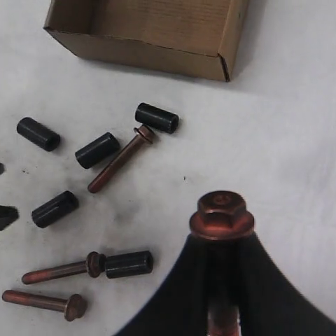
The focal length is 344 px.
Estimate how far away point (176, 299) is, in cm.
7.8
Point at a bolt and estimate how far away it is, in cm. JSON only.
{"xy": [222, 213], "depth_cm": 9.9}
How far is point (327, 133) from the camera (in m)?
0.280
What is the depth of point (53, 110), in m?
0.310
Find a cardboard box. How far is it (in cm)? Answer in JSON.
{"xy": [132, 45], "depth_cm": 26.3}
